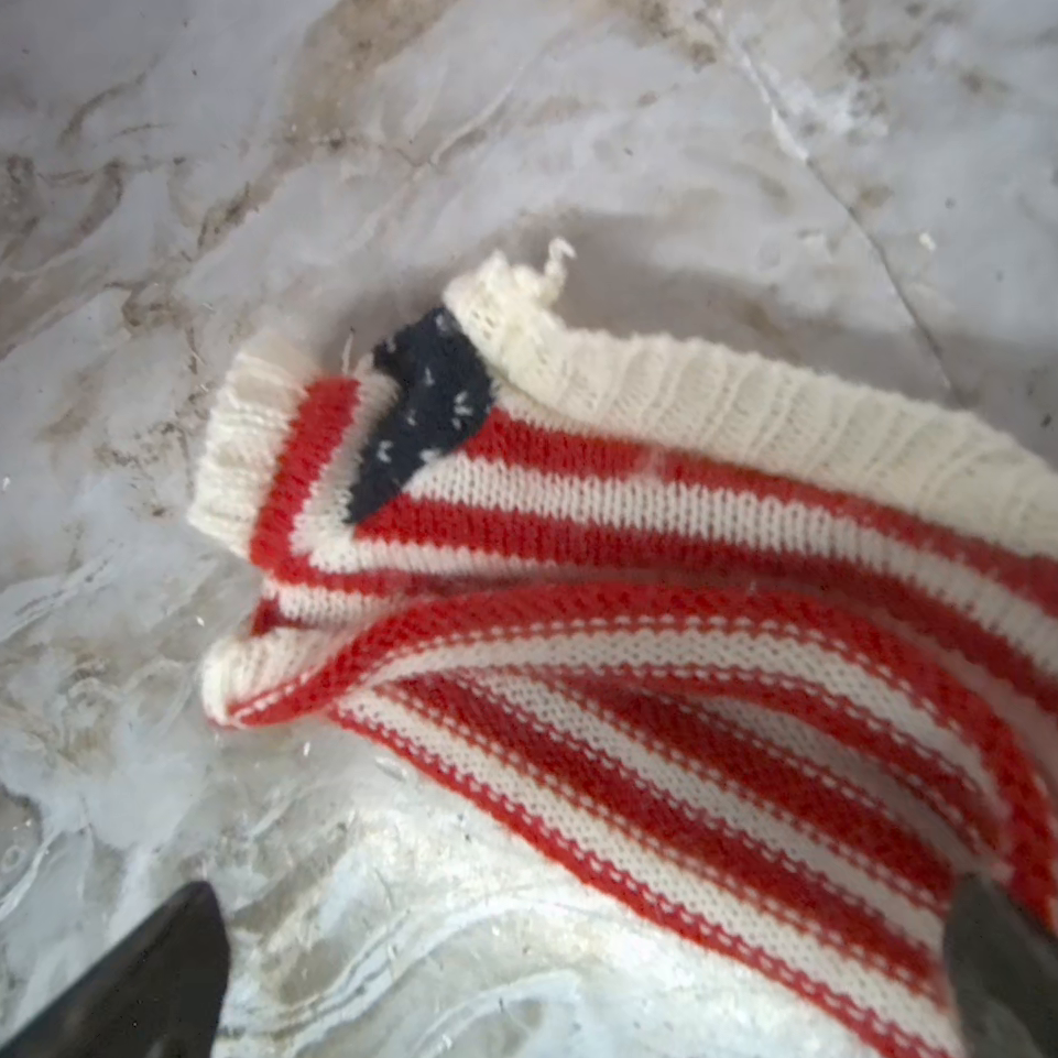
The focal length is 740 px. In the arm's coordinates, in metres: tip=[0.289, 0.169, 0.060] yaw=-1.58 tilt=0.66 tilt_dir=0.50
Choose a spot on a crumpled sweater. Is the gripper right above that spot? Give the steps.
Crumpled sweater: pixel (805, 575)
Going straight down, the gripper lands at: (654, 823)
Offset right in the picture: about 0.027 m
Offset up in the picture: about 0.040 m
Picture right, in the arm's axes = (cos(yaw), sin(yaw)) = (cos(-1.58), sin(-1.58)) = (-0.009, -1.000)
Picture up, in the arm's axes = (-sin(yaw), cos(yaw)) = (1.000, -0.009)
Move = offset right * picture right + offset up * picture up = 0.027 * (-0.009, -1.000) + 0.040 * (1.000, -0.009) = (0.040, -0.027) m
Target = tip + move = (0.289, 0.169) + (0.040, -0.027) = (0.329, 0.142) m
Length of the move = sqrt(0.040^2 + (-0.027)^2) = 0.048 m
Lined up (within 0.02 m)? 0.048 >= 0.02, so no
